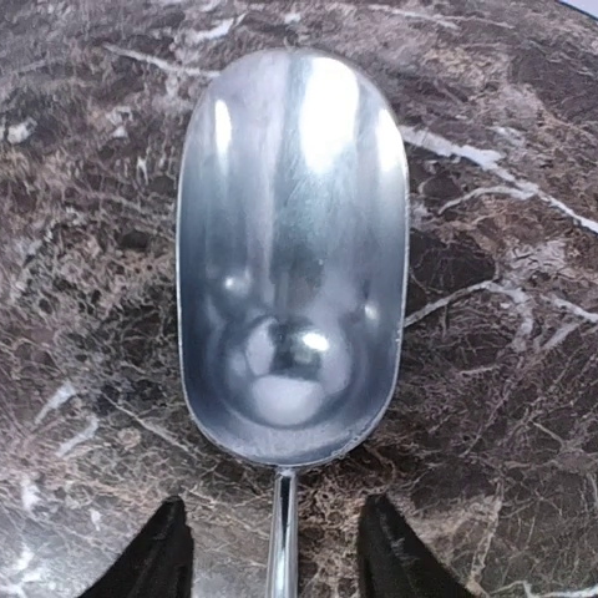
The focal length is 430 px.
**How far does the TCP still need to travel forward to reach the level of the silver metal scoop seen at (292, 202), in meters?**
0.036m

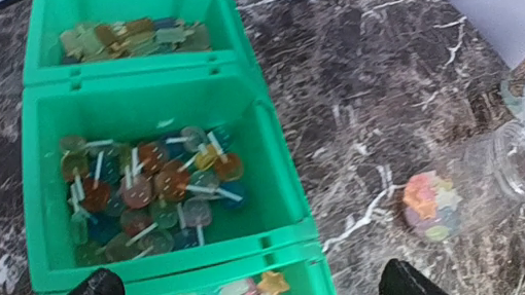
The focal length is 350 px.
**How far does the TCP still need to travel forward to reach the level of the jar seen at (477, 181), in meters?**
0.111m

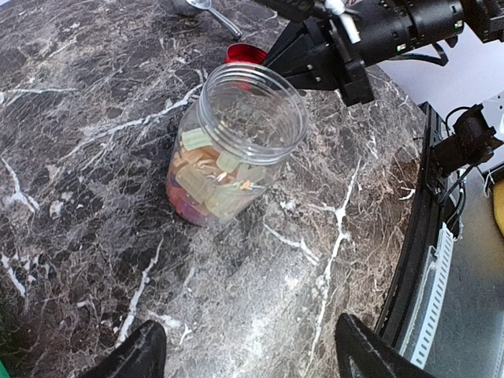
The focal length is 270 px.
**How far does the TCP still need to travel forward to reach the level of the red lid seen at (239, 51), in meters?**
0.245m

